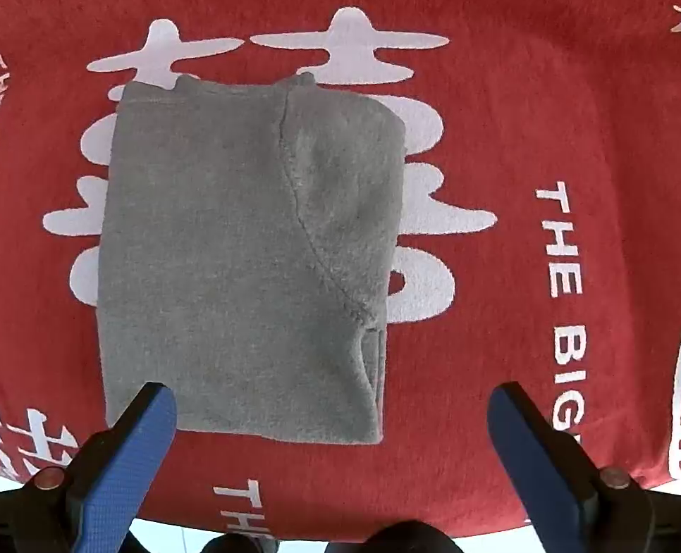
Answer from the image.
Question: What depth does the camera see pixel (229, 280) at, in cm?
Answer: 27.0 cm

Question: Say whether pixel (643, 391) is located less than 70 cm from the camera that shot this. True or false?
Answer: true

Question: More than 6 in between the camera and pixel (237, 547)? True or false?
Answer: true

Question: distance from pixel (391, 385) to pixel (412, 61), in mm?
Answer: 278 mm

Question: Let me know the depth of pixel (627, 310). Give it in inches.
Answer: 12.3 in

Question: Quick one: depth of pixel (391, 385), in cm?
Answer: 30.2 cm

